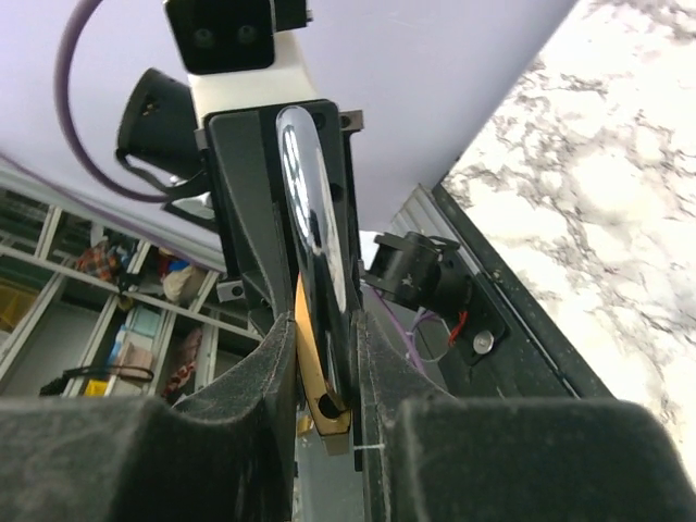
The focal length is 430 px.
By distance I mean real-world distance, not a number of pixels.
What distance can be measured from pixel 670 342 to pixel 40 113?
2.757ft

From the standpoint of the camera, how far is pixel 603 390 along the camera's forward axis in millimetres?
383

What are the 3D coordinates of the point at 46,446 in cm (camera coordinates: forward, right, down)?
(3.2, -2.3, 1.4)

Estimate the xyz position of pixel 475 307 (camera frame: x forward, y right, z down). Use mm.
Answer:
(548, 160, 56)

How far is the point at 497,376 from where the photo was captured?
0.48 meters

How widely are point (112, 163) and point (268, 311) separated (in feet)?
2.06

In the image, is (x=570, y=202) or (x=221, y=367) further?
(x=221, y=367)

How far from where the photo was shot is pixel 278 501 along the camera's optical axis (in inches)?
2.80

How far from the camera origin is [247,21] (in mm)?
174

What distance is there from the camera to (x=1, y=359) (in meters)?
2.04

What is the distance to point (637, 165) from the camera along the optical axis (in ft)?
1.42

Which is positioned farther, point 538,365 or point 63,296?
point 63,296

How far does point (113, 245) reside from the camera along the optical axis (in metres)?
2.27

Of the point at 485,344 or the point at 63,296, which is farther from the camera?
the point at 63,296

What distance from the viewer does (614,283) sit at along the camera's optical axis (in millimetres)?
408

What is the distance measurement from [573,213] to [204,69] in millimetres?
431

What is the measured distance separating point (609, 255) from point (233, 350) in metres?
2.59

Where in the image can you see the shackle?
(311,201)
